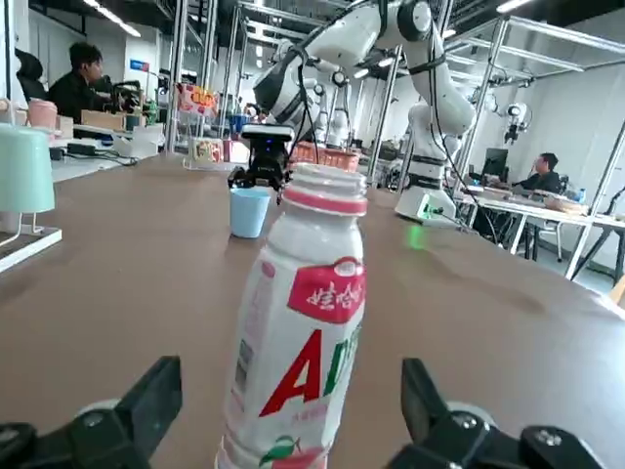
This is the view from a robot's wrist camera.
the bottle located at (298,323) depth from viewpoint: 173 mm.
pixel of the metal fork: No metal fork in view.
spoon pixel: No spoon in view.
